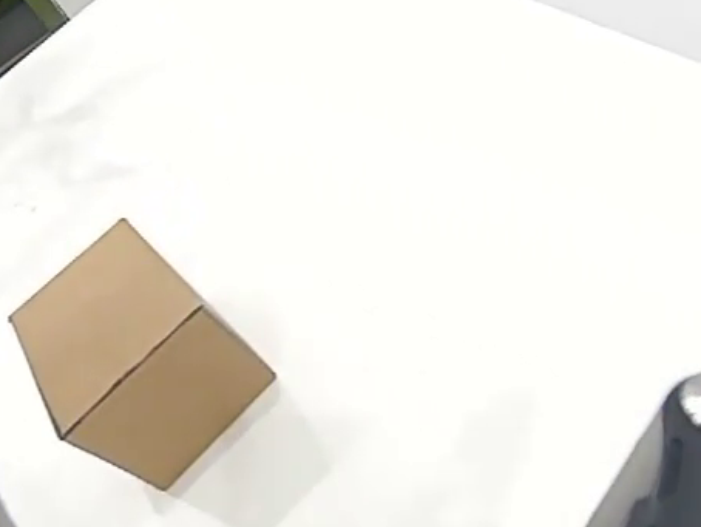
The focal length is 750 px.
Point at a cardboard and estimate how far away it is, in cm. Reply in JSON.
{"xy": [139, 376], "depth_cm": 33.1}
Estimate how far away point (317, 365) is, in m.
0.38
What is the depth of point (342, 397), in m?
0.37
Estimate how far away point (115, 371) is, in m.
0.33
